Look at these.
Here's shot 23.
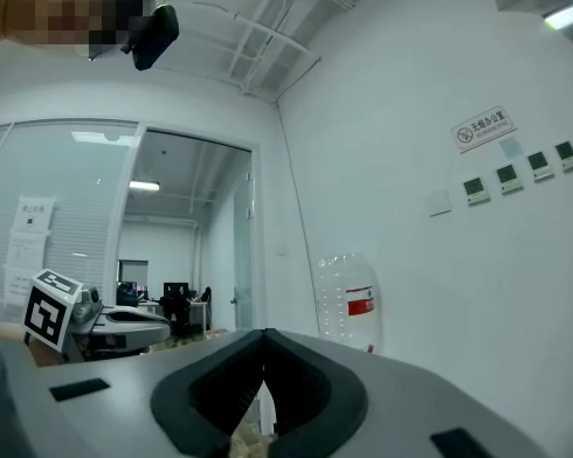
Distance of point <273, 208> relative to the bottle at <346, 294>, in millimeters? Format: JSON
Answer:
{"estimate_mm": 927}
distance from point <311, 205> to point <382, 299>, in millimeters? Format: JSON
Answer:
{"estimate_mm": 729}
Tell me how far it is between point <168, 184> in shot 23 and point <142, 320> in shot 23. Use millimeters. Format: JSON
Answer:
{"estimate_mm": 4183}
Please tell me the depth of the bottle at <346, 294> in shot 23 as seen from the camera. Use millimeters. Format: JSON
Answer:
{"estimate_mm": 652}
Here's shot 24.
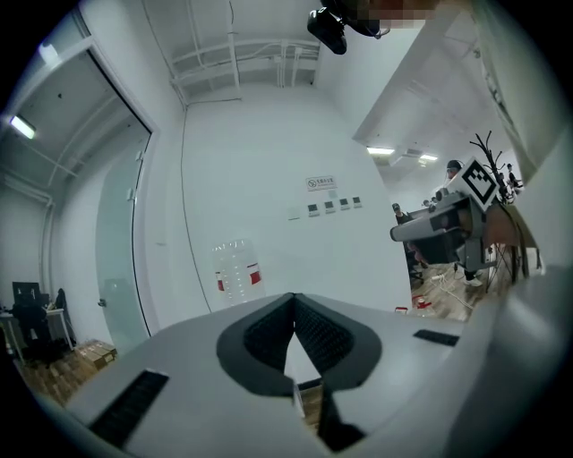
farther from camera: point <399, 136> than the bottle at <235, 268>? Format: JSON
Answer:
{"estimate": true}
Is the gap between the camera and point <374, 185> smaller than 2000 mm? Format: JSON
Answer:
{"estimate": true}
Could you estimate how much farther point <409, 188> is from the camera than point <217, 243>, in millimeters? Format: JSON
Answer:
{"estimate_mm": 3051}
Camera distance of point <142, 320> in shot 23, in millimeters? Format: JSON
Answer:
{"estimate_mm": 185}
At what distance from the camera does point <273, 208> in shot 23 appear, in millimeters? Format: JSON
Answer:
{"estimate_mm": 1405}
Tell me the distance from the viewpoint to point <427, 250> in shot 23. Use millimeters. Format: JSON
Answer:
{"estimate_mm": 621}
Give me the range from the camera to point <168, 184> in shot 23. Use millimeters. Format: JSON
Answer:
{"estimate_mm": 3411}
